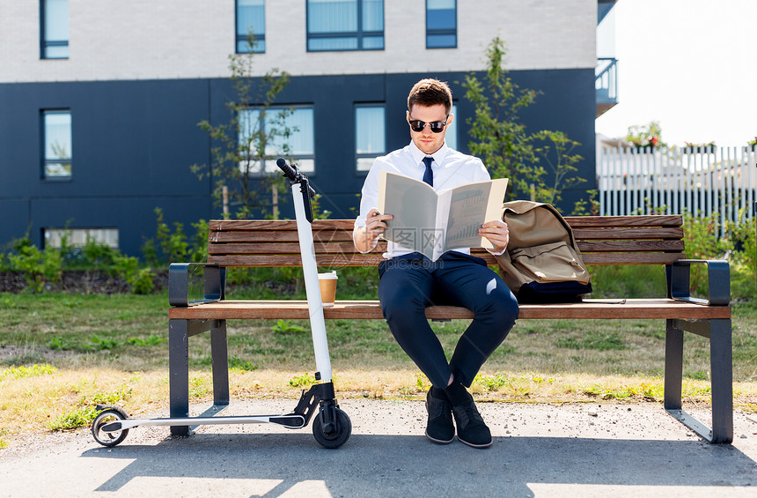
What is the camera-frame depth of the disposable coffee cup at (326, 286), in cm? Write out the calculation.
Edges: (327, 272), (331, 306)
Physical size across the line of sight ≈ 16.1 cm
Size in the image = sqrt((331 - 327)^2 + (306 - 272)^2) = 34 px
Focal length ≈ 620 px
Depth = focal length * physical size / size in the image = 620 * 16.1 / 34 = 293.6 cm
